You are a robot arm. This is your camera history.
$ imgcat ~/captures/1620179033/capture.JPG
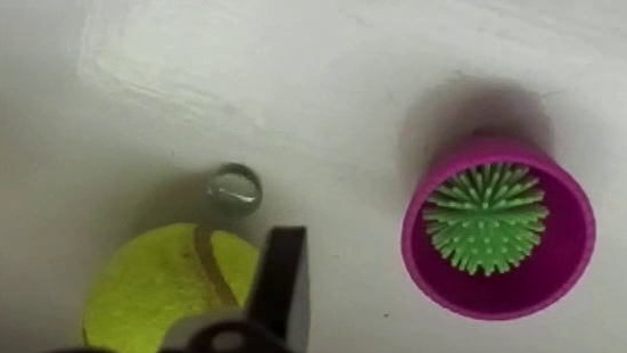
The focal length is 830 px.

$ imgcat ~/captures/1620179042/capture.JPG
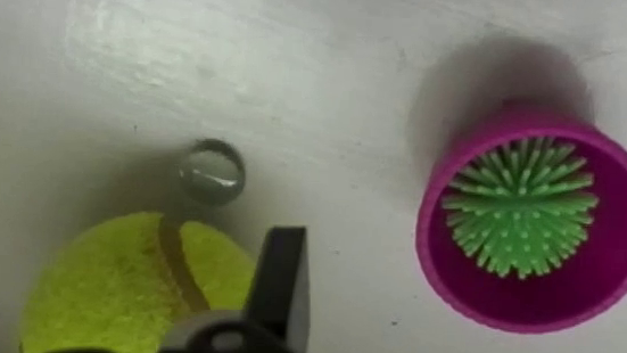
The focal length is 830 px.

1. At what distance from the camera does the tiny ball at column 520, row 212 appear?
21.2 cm
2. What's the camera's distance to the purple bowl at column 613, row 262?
21.3 cm
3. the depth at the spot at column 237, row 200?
24.2 cm
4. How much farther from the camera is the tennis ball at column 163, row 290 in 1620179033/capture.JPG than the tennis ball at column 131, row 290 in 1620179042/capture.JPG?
4.9 cm
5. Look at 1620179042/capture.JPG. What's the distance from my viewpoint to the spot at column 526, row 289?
22.5 cm
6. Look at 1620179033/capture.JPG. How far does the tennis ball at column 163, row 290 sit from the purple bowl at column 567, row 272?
12.4 cm
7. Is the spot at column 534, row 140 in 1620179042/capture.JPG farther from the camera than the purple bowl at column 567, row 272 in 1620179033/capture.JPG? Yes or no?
no
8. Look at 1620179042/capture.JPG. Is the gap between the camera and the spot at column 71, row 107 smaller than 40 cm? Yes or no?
yes
